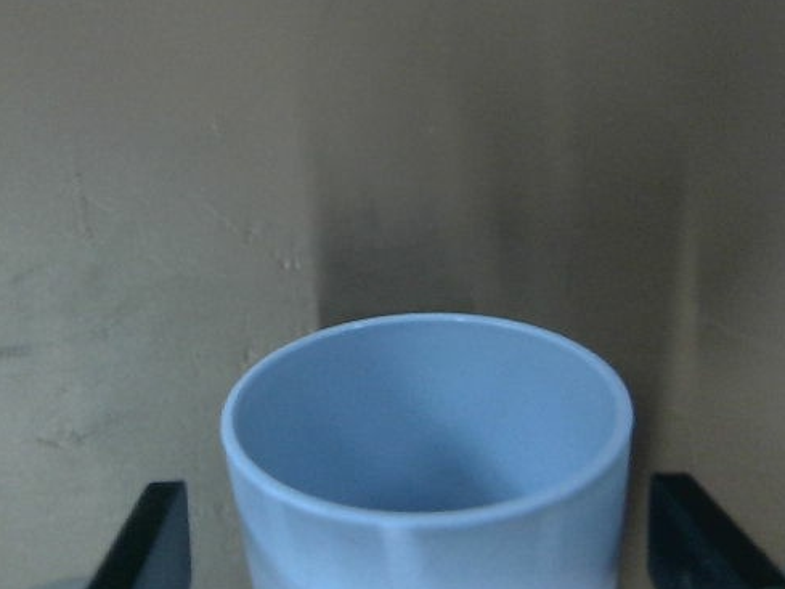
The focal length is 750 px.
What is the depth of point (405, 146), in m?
0.181
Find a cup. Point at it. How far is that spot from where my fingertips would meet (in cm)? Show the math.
Where the fingertips would meet: at (413, 494), depth ≈ 16.0 cm
Cup: at (424, 459), depth ≈ 18.5 cm
Ahead = object depth - fingertip depth = 18.5 - 16.0 = 2.5 cm
Right of the fingertips ≈ 0.5 cm
Down from the fingertips ≈ 0.0 cm
Distance = √(ahead² + right² + down²) = √(2.5² + 0.5² + 0.0²) = 2.5 cm
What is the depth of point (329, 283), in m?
0.187
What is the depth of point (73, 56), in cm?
17.7
